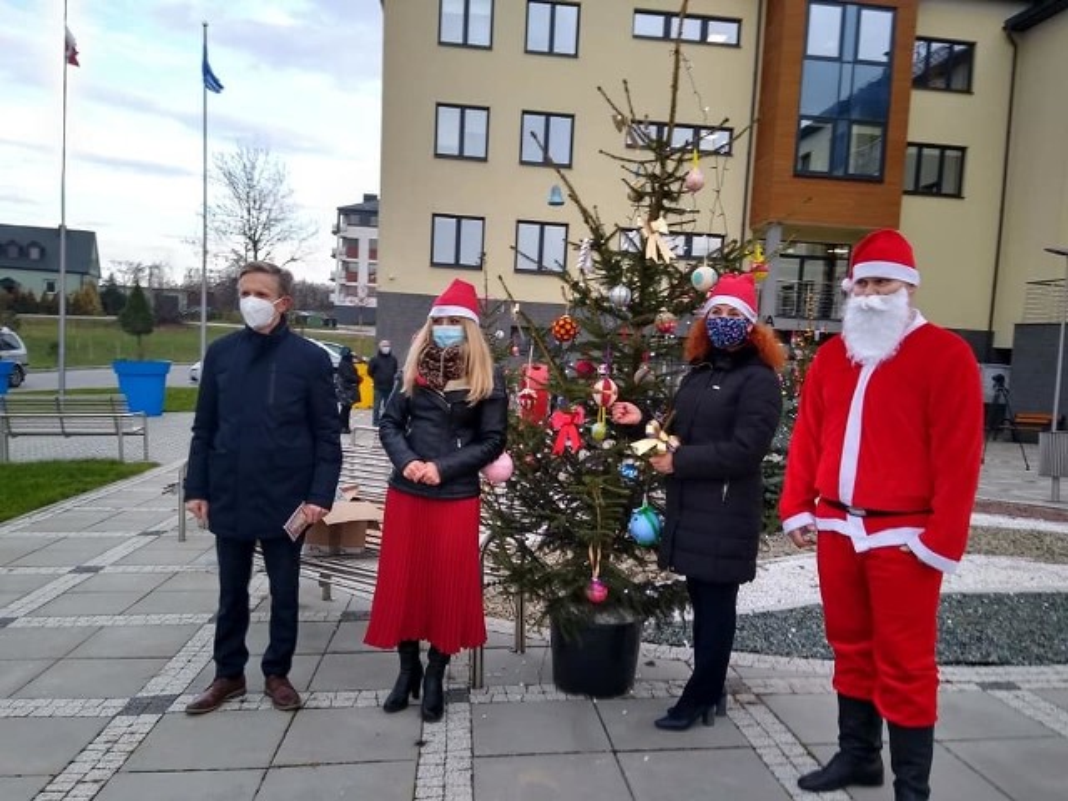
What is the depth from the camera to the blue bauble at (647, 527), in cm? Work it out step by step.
Edges: (644, 503), (644, 546)
Real size across the line of sight ≈ 19.6 cm
Size in the image = 546 − 503 = 43 px
Focal length ≈ 790 px
Depth = focal length × real size / size in the image = 790 × 19.6 / 43 = 360.1 cm
